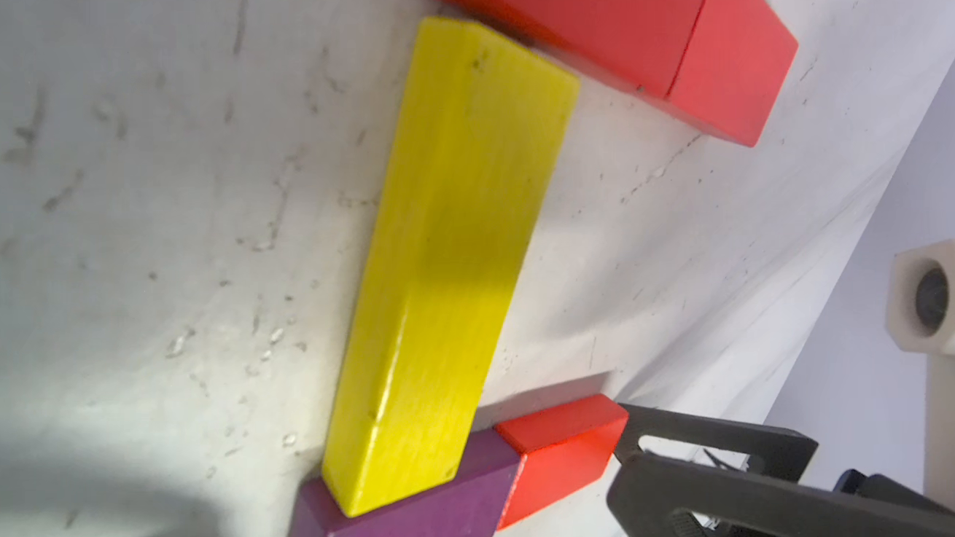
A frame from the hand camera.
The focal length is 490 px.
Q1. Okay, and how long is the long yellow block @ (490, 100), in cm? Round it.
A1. approx. 9 cm

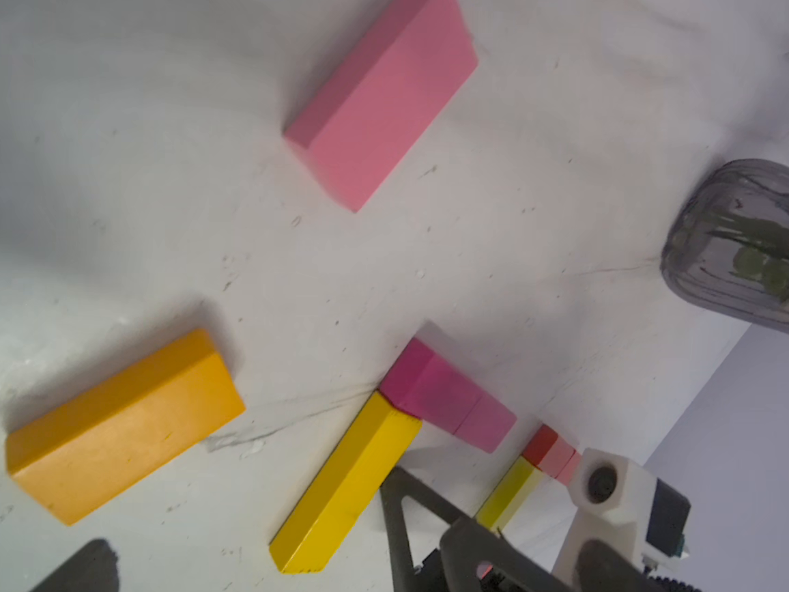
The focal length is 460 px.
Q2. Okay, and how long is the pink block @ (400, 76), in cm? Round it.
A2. approx. 6 cm

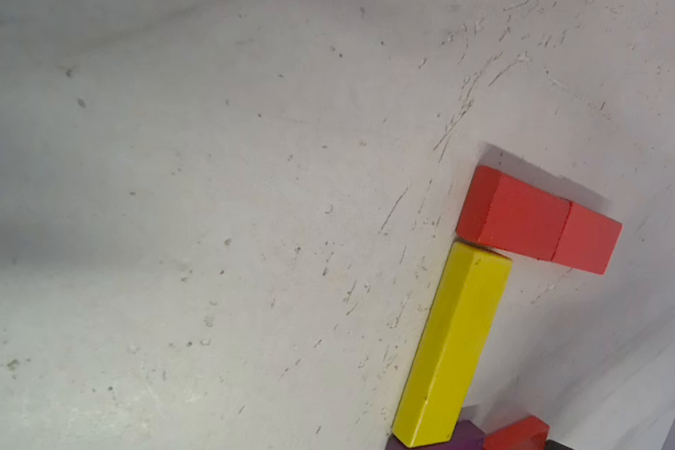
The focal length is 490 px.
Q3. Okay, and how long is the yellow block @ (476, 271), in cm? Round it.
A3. approx. 9 cm

